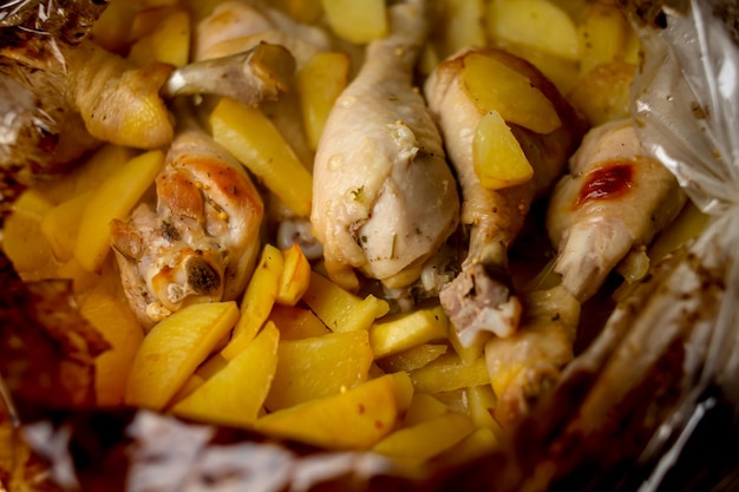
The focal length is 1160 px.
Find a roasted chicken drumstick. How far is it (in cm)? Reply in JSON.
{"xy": [492, 207], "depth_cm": 46.7}
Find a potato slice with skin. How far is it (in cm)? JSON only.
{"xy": [340, 417], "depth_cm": 40.6}
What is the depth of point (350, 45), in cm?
57.2
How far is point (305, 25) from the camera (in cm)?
57.3
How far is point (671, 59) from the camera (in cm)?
45.7
